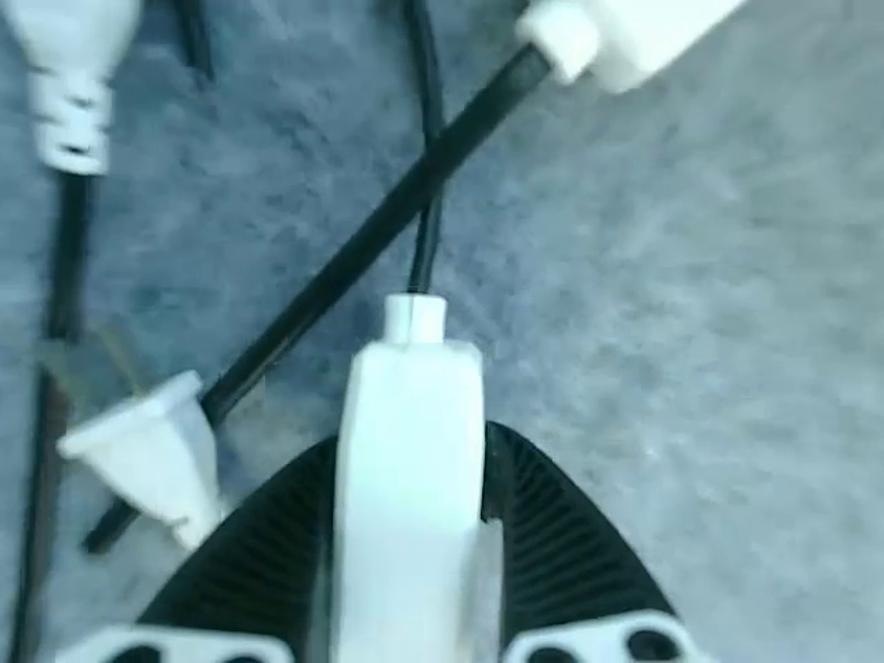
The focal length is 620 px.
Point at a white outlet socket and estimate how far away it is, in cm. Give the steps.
Position in the image: (409, 394)
Edges: (334, 476), (482, 483)
Span in pixels = √((482 − 334)² + (483 − 476)²) = 148 px
Physical span ≈ 2.5 cm
Depth = focal length × physical span / span in pixels = 620 × 2.5 / 148 = 10.5 cm
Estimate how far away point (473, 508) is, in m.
0.103
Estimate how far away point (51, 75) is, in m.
0.100
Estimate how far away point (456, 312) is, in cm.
12.5
